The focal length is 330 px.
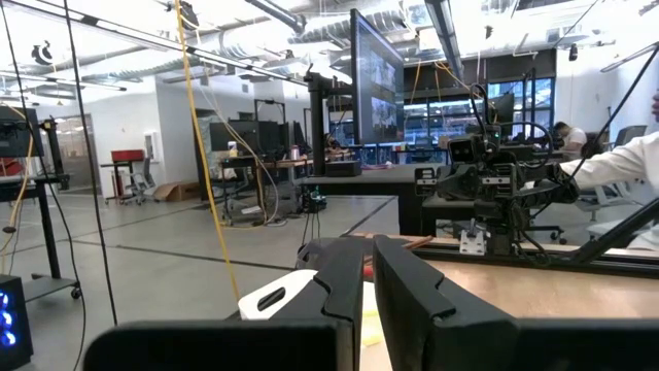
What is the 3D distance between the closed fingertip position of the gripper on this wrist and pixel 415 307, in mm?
44

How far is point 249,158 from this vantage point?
4855mm

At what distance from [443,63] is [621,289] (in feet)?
18.424

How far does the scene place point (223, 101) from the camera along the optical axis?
5991 mm

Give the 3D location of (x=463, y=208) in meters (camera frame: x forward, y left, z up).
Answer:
(1.033, -0.408, -0.062)

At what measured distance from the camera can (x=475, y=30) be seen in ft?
15.367

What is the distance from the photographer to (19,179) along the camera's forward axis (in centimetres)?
224.9

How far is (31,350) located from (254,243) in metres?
2.051

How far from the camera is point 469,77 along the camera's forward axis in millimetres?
5623

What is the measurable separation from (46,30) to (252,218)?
11.364ft

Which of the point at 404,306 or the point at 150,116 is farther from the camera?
the point at 150,116

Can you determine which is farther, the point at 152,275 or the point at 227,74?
the point at 227,74

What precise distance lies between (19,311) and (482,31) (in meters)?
5.667

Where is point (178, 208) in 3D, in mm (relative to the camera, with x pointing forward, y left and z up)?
(5733, 2654, -346)

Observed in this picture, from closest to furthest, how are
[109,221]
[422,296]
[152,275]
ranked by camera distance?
1. [422,296]
2. [152,275]
3. [109,221]

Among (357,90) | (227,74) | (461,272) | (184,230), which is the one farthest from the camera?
(227,74)

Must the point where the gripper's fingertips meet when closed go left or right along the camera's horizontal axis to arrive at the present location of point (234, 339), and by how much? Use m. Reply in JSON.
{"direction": "left", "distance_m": 0.021}

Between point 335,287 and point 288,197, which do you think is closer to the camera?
point 335,287

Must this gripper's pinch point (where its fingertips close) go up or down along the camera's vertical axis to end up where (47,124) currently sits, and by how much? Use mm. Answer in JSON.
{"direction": "up", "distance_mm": 470}

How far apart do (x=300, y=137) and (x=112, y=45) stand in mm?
3127

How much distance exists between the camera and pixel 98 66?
5.412m

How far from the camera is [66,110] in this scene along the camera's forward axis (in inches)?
205.12

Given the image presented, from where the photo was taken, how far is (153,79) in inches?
230.88

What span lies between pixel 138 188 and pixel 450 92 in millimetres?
5855

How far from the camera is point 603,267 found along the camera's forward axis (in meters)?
0.622

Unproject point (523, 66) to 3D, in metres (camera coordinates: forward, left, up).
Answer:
(5.403, -3.126, 1.996)

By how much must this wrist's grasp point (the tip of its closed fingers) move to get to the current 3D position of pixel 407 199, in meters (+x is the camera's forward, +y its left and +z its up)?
(0.998, -0.238, -0.017)
